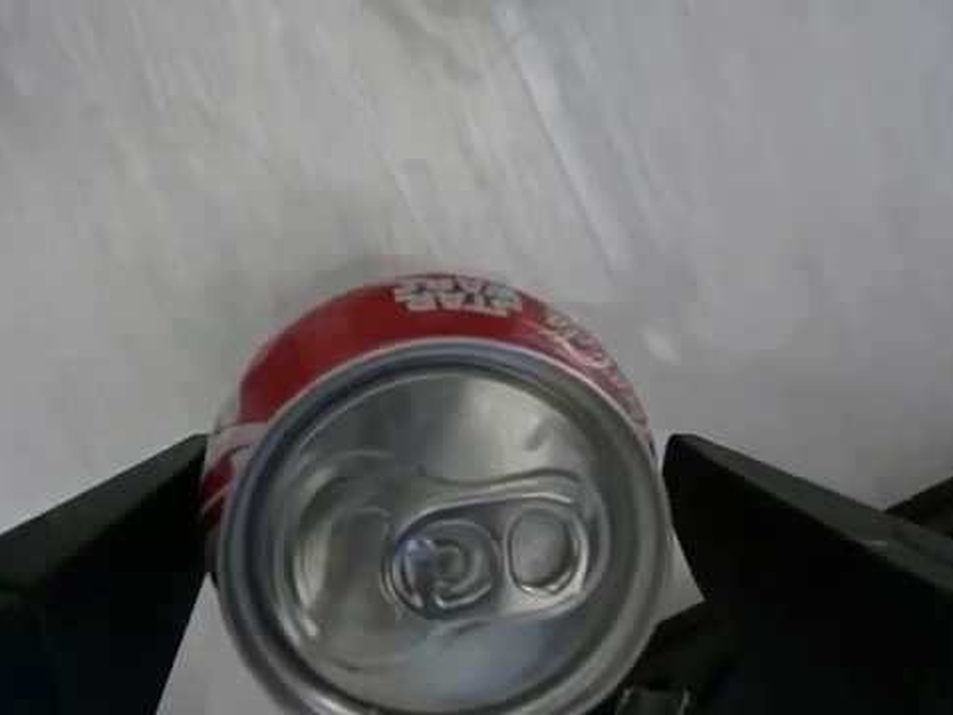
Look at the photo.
Operator: In which direction and by how much should the end effector translate sideways to align with the can at (437, 507)? (in centimetres)
Robot: left 0.4 centimeters
Operator: If I'm looking through this camera, how far away is the can at (437, 507)? (in centimetres)
Robot: 7.7 centimeters
